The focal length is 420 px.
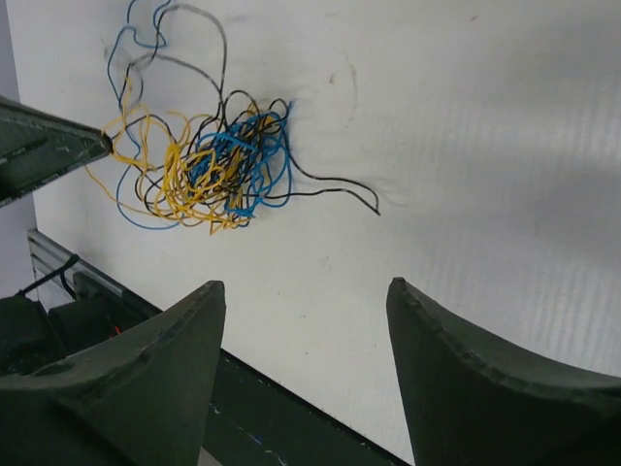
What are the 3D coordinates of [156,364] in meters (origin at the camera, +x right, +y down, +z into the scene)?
(-0.030, 0.026, 0.081)

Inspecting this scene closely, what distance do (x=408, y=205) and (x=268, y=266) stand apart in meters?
0.13

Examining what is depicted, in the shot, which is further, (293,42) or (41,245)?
(41,245)

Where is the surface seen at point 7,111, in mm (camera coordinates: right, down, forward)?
(-184, -74, 250)

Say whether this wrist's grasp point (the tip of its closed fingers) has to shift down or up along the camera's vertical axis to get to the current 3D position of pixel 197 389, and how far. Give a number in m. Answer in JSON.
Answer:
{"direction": "down", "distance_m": 0.023}

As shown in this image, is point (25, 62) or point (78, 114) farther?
point (25, 62)

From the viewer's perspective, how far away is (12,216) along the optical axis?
710 mm

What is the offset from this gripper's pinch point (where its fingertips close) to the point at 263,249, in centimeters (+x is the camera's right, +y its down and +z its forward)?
(-3.4, -0.5, 17.2)

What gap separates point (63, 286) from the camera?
0.60 metres

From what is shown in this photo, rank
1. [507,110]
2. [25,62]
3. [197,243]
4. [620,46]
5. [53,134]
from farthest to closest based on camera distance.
[25,62] > [197,243] > [53,134] > [507,110] > [620,46]

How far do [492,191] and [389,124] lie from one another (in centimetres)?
6.7

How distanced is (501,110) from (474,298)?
0.314ft

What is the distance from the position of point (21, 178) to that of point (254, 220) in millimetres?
154

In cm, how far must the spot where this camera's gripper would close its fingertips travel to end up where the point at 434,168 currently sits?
11.3

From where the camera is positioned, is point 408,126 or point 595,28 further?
point 408,126

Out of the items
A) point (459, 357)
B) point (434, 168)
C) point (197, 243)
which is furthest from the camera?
point (197, 243)

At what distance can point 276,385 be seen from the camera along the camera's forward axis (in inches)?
13.63

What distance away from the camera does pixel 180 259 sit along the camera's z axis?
0.40 m

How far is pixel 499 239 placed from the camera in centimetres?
20.7

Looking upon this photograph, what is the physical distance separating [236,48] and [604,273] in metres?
0.26

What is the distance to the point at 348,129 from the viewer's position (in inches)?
9.92

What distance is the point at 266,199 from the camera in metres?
0.31

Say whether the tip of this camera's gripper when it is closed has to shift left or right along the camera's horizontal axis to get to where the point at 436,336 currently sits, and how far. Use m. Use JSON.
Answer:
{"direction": "right", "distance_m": 0.030}

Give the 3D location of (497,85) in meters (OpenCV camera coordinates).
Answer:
(0.087, -0.069, 0.195)

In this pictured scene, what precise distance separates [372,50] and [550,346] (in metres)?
0.18

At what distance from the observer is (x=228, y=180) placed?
10.91 inches

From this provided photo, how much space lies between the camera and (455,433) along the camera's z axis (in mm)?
81
